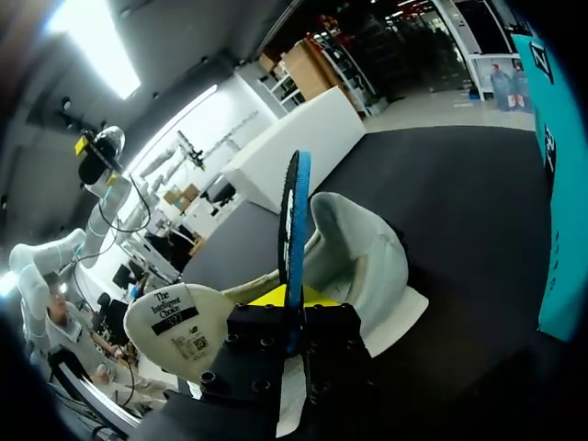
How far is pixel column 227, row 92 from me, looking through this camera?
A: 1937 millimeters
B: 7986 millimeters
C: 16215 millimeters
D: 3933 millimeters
D
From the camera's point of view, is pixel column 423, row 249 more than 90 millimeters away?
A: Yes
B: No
A
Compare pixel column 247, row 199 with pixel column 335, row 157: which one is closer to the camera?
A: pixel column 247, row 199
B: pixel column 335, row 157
B
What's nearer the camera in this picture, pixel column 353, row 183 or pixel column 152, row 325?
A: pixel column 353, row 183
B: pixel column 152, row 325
B
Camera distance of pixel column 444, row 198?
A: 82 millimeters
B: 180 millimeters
B
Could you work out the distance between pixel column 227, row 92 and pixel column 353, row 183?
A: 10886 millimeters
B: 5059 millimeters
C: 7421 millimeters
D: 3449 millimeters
B
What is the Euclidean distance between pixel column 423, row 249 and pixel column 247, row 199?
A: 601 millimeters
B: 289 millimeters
A
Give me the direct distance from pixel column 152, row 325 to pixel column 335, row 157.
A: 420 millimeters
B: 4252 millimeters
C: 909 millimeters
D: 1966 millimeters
A
